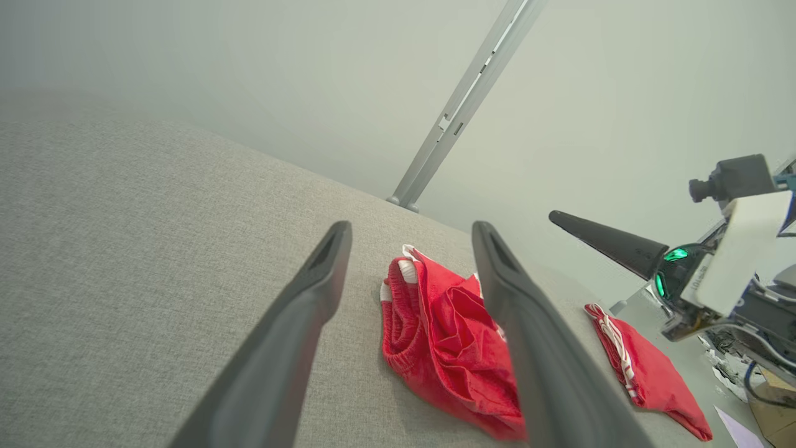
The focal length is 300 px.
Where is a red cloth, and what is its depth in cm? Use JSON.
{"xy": [443, 346], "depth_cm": 23.5}
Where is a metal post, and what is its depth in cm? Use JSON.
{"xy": [512, 30], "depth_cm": 64.9}
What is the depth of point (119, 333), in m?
0.188
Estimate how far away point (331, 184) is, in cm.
48.3
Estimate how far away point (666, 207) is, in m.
0.926
